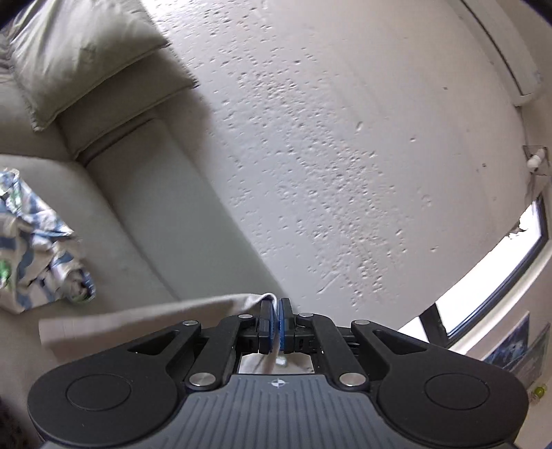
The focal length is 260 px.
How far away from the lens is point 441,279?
3.270ft

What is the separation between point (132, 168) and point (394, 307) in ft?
3.764

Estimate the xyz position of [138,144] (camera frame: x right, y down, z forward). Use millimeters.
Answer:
(-467, -325, 716)

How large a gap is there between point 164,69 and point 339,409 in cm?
95.4

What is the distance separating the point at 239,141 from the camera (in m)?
0.858

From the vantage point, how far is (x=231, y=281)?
2.668 feet

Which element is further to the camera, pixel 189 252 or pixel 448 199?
pixel 448 199

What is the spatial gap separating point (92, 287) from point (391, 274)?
100.8cm

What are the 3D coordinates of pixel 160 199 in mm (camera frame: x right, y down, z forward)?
(-376, -138, 739)

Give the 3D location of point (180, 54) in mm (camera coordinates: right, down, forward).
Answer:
(-395, -750, 764)

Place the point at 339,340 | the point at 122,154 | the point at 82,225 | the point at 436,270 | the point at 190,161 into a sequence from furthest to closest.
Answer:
the point at 436,270 → the point at 190,161 → the point at 122,154 → the point at 82,225 → the point at 339,340

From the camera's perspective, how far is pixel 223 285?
2.632ft

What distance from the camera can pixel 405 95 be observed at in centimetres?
81.6

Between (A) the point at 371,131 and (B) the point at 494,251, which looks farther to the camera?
(B) the point at 494,251

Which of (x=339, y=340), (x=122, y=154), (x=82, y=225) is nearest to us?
(x=339, y=340)

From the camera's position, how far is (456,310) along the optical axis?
3.714 ft

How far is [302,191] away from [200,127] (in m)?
0.444

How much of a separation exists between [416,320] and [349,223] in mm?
696

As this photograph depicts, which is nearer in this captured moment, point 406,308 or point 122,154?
point 122,154

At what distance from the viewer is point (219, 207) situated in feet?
2.782

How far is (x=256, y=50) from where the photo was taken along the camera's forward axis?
77.6cm

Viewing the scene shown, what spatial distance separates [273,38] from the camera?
30.06 inches

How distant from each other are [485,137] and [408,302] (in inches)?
34.79
